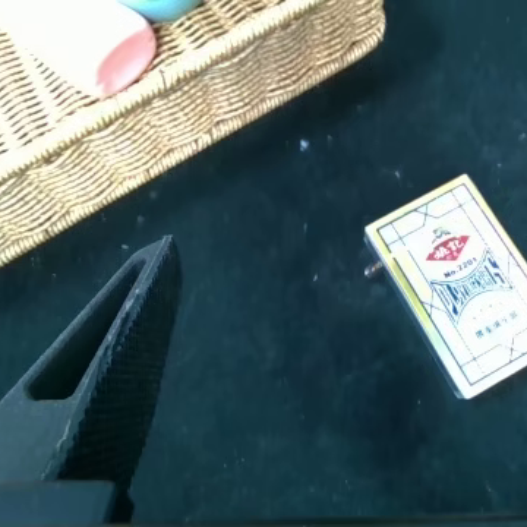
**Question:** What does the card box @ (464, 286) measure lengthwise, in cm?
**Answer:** Maybe 9.6 cm.

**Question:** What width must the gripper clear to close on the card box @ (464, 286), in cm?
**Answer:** It measures about 6.1 cm.

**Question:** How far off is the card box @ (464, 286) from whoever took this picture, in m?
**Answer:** That's 0.232 m.

